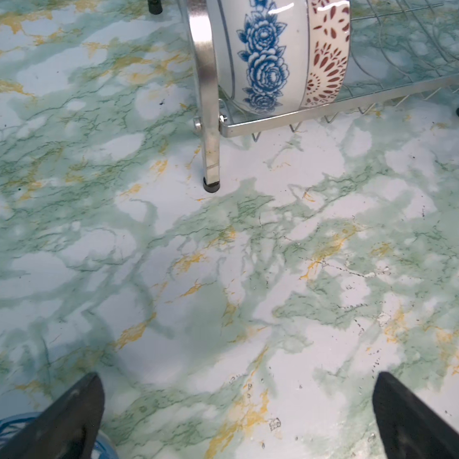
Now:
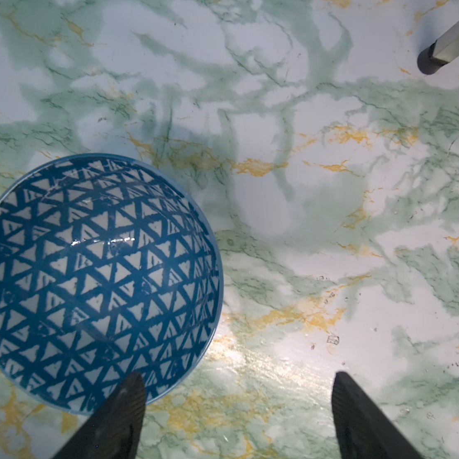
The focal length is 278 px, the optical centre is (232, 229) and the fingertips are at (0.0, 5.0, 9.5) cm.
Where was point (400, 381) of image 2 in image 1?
[349, 414]
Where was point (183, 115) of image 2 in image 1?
[54, 337]
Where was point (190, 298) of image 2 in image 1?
out of view
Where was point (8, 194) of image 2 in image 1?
out of view
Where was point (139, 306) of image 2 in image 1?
out of view
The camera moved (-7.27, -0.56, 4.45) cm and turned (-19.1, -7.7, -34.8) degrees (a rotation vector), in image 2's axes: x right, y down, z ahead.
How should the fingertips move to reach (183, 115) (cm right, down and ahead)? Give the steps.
In image 1: (54, 337)
Lens distortion: small
With the camera's turn undone = (54, 337) rotated by (19.1, 7.7, 34.8) degrees = (102, 142)
Parallax in x = 102 - 183 = -81 px
Pixels from centre = 102 - 232 = -130 px
Depth = (focal length * move right - pixels from centre * move ahead) / parallax = (278 * (-7.27) - (-130) * 4.45) / (-81) = (-2021.06 - (-578.5)) / (-81) = -1442.56 / (-81) = 17.8 cm
Right of the camera: about -3.2 cm
Down from the camera: about -6.8 cm
Offset = (right, down, depth) - fingertips = (-3.2, -6.8, 17.8) - (0.0, 5.0, 9.5) = (-3.2, -11.8, 8.3) cm
Between the fingers? no
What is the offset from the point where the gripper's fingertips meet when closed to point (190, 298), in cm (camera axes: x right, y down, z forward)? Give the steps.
In image 1: out of view, so can't triangulate
Depth by eye: about 17.0 cm
Right of the camera: about -2.6 cm
Down from the camera: about 4.0 cm
Offset = (right, down, depth) - fingertips = (-2.6, 4.0, 17.0) - (0.0, 5.0, 9.5) = (-2.6, -1.0, 7.5) cm
Between the fingers? no
